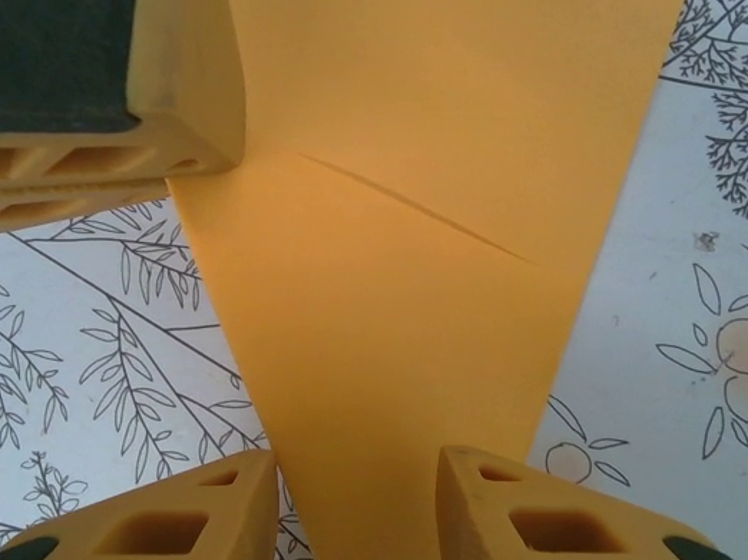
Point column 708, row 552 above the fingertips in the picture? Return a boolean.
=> False.
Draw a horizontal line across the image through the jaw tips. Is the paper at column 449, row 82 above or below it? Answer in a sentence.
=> The paper at column 449, row 82 appears above the jaw tips in the image.
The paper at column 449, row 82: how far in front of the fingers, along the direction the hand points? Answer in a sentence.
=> The paper at column 449, row 82 is 56 mm ahead.
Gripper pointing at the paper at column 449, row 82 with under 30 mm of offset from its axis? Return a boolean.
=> False
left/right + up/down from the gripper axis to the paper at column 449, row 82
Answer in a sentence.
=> Go 20 mm to the right and 55 mm up.
